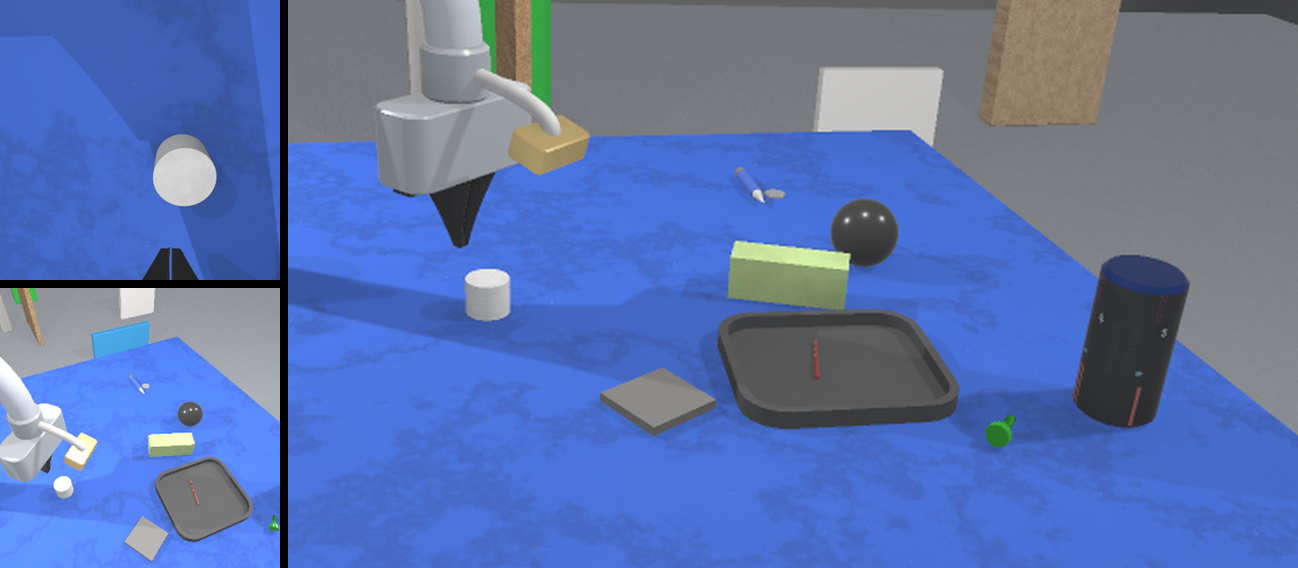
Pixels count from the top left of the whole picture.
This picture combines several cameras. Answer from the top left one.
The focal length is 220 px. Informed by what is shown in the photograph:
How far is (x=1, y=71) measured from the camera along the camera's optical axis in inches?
6.03

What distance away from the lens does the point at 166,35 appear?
13.4 cm

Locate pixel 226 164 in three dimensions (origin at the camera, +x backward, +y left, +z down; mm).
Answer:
(-151, -61, 18)

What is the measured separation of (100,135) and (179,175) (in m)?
0.063

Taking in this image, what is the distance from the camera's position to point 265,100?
0.136m

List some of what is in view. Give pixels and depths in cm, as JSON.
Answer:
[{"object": "cylinder", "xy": [183, 171], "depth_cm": 12.3}]

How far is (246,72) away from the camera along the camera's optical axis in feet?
0.437

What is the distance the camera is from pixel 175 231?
0.559ft

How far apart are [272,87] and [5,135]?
0.591 feet

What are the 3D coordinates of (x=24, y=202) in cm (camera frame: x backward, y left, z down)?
(-17.8, 8.4, 4.7)

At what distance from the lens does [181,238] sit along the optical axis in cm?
17.1

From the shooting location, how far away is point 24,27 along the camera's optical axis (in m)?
0.144

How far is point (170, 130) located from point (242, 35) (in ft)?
0.239

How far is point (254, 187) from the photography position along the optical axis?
153 millimetres
